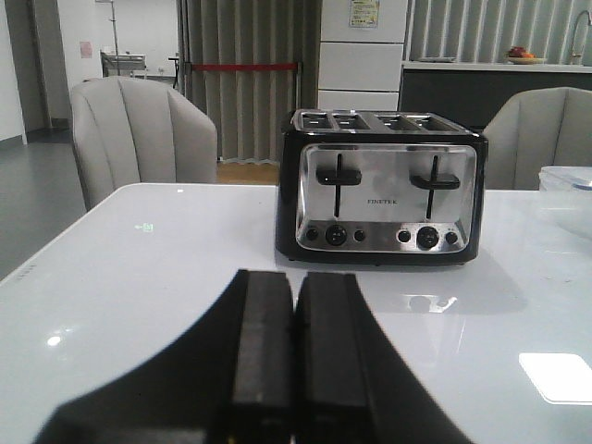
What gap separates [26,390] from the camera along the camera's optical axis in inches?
14.43

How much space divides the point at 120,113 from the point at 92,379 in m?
1.242

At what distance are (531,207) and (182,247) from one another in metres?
0.617

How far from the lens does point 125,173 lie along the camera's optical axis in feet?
4.981

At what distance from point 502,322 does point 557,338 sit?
5.0 centimetres

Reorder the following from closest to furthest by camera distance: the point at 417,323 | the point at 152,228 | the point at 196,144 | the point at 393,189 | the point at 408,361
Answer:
the point at 408,361
the point at 417,323
the point at 393,189
the point at 152,228
the point at 196,144

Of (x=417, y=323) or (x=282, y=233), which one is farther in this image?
(x=282, y=233)

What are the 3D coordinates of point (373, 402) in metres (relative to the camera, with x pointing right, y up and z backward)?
(0.012, -0.031, -0.071)

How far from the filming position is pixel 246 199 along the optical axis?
2.742 ft

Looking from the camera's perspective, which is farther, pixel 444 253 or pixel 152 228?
pixel 152 228

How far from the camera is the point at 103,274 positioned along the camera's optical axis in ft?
1.826

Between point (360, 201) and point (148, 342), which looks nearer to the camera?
point (148, 342)

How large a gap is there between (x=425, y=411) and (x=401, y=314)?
0.431 meters

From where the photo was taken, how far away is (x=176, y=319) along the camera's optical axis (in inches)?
18.34

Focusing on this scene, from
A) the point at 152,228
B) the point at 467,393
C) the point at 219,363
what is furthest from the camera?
the point at 152,228

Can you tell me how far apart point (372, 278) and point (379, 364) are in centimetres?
48.9

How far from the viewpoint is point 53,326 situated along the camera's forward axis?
452 millimetres

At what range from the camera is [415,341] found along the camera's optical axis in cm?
43.6

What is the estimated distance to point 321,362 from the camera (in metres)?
0.080

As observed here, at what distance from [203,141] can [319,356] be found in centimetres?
159.1

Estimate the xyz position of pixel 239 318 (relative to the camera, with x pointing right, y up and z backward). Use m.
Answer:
(-0.012, -0.024, -0.093)

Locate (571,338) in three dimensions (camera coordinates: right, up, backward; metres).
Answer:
(0.270, -0.134, -0.450)

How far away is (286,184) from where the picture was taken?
0.551 m
